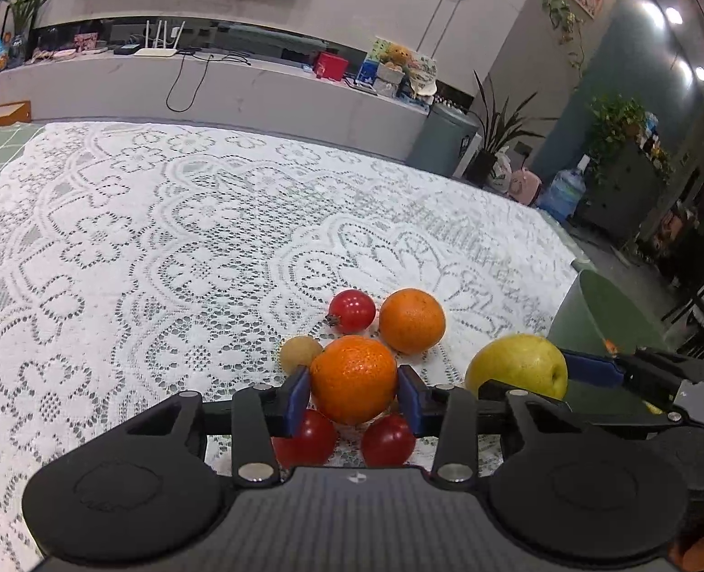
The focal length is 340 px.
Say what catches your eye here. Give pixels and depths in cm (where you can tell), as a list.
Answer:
- small brown fruit (301, 351): 18.6 cm
- white lace tablecloth (173, 243)

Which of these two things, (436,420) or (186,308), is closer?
(436,420)

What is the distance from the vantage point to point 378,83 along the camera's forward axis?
157.9 centimetres

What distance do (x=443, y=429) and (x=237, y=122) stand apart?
165.8 cm

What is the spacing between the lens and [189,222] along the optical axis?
0.852 feet

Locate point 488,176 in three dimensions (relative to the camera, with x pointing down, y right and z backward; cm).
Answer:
(-72.3, 89.4, -203.0)

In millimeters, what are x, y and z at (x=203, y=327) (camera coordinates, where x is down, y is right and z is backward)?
(26, -93, -198)

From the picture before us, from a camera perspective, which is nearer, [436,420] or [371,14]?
[436,420]

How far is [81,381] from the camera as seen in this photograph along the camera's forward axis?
139 millimetres

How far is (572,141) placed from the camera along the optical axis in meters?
2.10

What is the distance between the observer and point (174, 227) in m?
0.25

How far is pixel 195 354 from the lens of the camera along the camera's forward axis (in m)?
0.18

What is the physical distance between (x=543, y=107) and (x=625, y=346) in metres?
2.32

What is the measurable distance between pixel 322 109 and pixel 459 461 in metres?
1.68

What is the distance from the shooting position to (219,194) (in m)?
0.30

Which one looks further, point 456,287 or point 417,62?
point 417,62

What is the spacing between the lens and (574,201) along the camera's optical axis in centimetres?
210.9

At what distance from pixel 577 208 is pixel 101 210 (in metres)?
2.96
